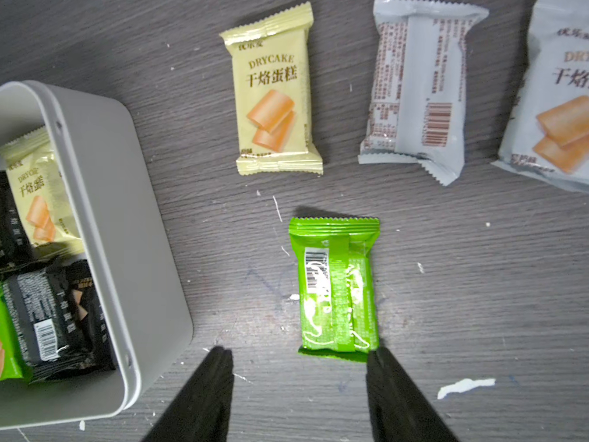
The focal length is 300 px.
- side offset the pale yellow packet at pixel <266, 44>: left 1 in
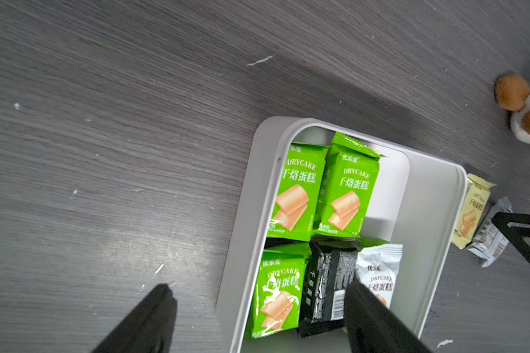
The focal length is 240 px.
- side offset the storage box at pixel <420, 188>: right 7 in
